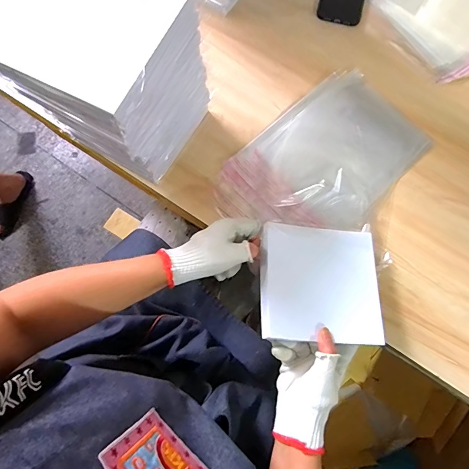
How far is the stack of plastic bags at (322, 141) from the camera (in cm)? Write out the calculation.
Opposite edges: (358, 73), (222, 215)
Physical size ≈ 30.6 cm
Apparent size = sqrt((358 - 222)^2 + (215 - 73)^2) = 197 px
Focal length ≈ 350 px
Distance from the camera = focal length * physical size / apparent size = 350 * 30.6 / 197 = 54.4 cm
